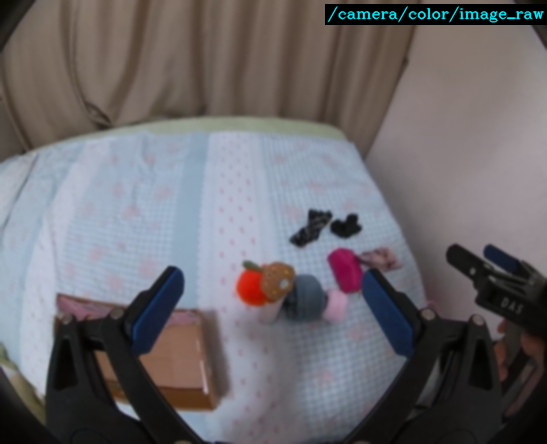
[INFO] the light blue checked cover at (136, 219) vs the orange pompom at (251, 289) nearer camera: The orange pompom.
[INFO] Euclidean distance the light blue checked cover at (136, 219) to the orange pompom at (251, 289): 40.4 centimeters.
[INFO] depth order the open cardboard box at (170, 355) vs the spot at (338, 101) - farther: The spot at (338, 101).
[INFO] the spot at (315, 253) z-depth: 53.1 centimeters.
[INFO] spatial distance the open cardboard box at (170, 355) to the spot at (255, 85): 84.9 centimeters.
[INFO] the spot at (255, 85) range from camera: 67.4 centimeters.
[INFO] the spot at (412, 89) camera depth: 56.9 centimeters.
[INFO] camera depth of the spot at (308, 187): 69.5 centimeters.
